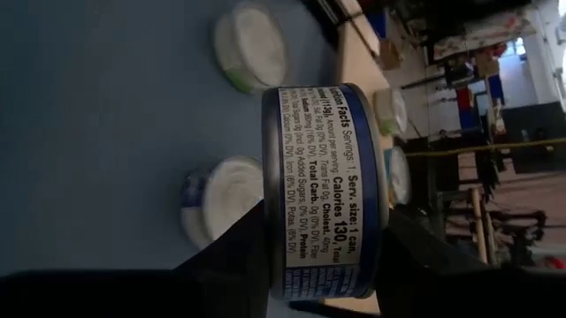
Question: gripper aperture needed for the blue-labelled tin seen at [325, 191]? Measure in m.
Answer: 0.034 metres

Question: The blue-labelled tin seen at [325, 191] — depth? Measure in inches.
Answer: 3.1 inches

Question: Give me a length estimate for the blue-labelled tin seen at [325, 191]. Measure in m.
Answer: 0.068 metres

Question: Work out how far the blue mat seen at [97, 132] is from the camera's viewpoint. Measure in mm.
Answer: 184 millimetres

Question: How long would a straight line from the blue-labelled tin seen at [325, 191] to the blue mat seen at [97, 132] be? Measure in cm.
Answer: 17.1 centimetres

